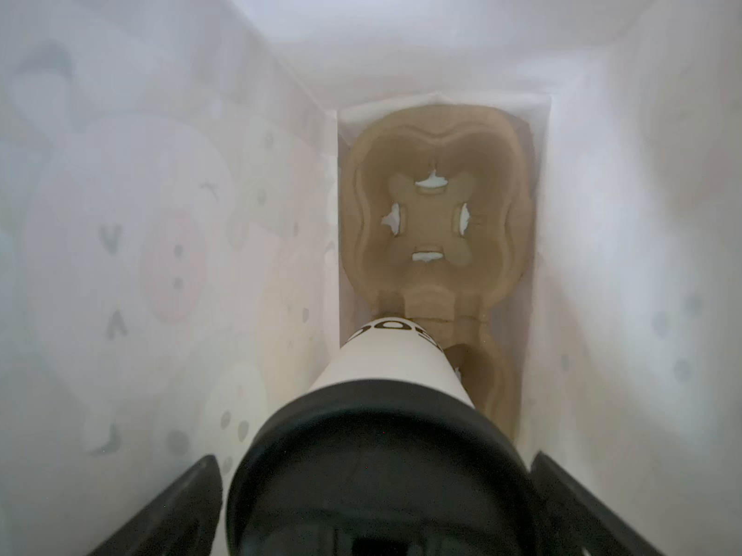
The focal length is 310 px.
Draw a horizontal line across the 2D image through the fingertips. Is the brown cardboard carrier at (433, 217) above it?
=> Yes.
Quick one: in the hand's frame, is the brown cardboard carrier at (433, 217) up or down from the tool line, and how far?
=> Move the gripper 3.9 centimeters up.
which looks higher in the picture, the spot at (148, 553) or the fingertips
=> In the picture, the fingertips appear higher than the spot at (148, 553).
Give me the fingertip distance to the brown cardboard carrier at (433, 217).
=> Close to 14.8 centimeters.
